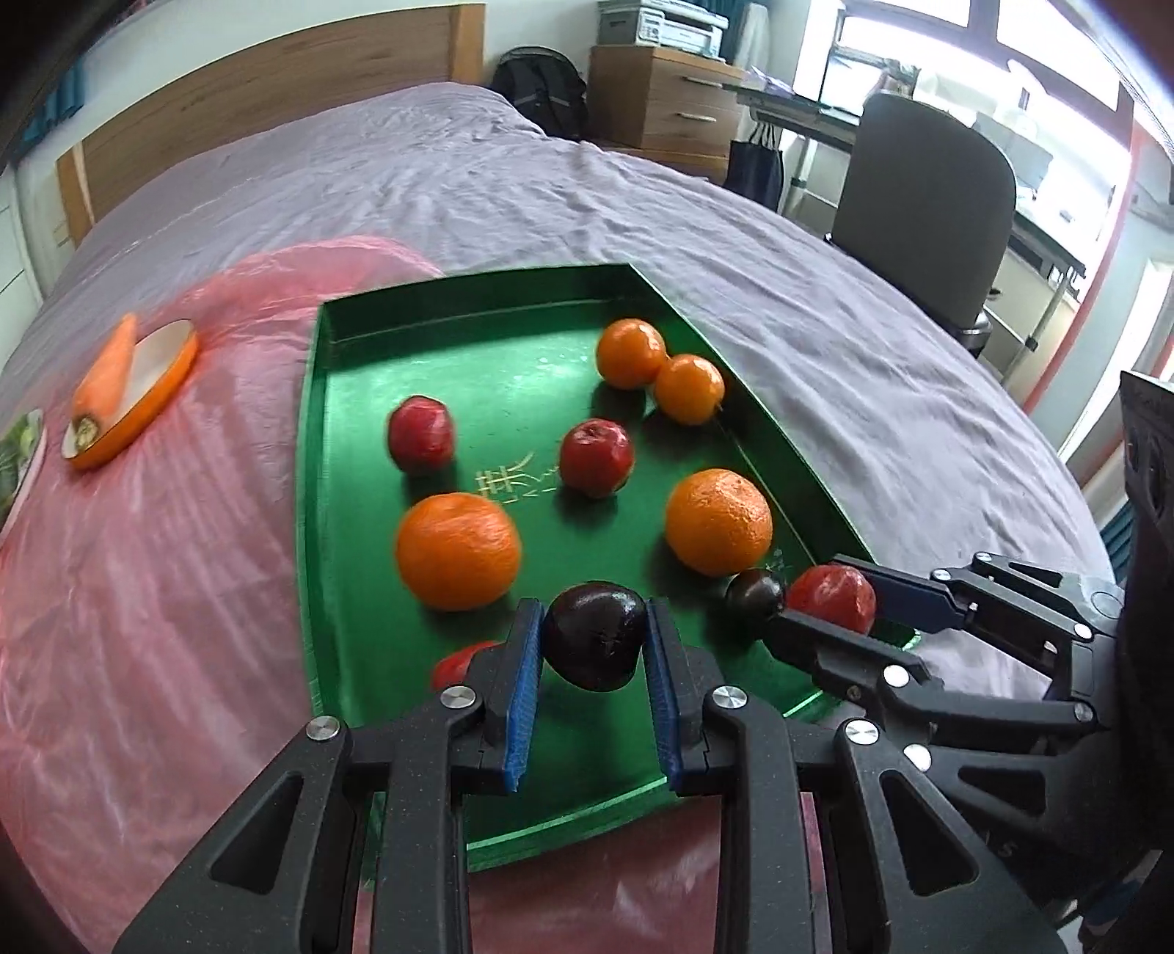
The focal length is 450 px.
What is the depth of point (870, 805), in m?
0.05
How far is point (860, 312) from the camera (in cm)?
33.9
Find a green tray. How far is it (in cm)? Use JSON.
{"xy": [503, 346], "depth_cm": 26.6}
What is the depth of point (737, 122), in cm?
124.4
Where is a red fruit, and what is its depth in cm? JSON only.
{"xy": [596, 455], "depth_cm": 18.7}
